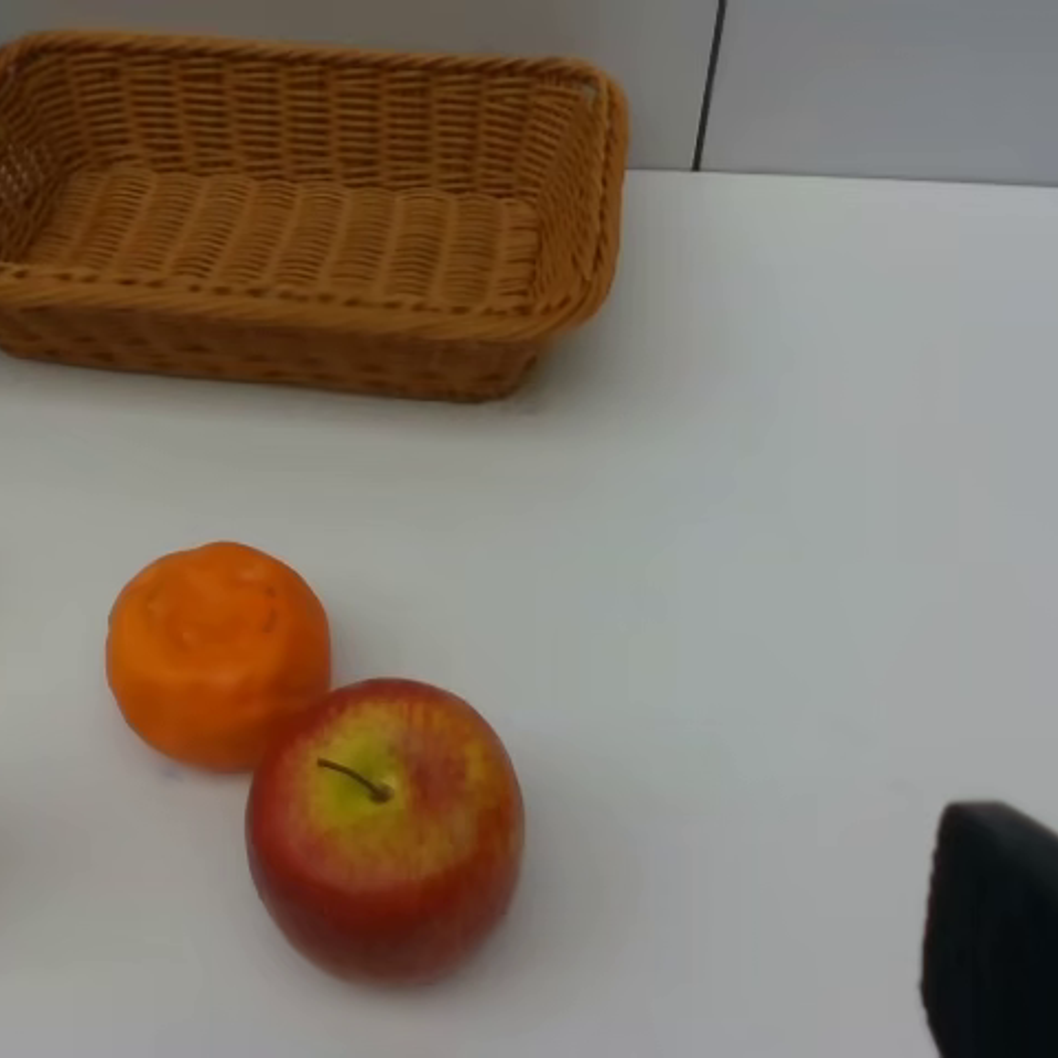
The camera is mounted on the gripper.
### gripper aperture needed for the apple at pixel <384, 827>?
Around 7.3 centimeters across.

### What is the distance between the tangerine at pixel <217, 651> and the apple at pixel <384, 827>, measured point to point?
Around 8.6 centimeters.

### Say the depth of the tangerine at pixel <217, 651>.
39.9 centimeters or so.

